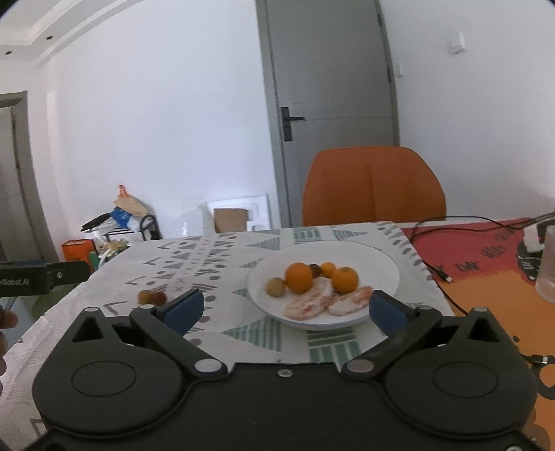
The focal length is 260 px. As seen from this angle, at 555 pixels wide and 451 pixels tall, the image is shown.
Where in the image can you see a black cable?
(434, 267)

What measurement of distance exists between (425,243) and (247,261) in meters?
0.361

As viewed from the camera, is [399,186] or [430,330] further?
[399,186]

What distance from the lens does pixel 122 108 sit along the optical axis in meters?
1.650

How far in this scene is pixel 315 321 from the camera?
307 millimetres

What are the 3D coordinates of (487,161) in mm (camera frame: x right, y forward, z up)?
(780, 752, 262)

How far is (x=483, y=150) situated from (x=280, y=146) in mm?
1279

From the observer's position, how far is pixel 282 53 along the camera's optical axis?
147.8 centimetres

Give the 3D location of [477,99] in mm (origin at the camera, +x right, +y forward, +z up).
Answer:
(753, 711, 511)

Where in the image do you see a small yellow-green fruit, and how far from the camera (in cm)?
[276,286], 35.6 cm

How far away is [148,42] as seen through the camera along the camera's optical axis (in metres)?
1.450

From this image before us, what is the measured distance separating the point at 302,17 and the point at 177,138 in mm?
1279

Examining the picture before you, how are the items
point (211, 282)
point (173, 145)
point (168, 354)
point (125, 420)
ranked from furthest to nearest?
point (173, 145) > point (211, 282) > point (168, 354) > point (125, 420)

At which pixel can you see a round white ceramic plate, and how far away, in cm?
[378, 267], 36.2 cm

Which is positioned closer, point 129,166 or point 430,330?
point 430,330

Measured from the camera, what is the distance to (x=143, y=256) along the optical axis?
1.847 feet

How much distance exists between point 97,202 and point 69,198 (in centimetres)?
45.5

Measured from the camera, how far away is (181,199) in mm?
1897

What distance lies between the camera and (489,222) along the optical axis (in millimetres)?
522

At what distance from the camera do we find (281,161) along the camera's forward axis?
175.3 centimetres
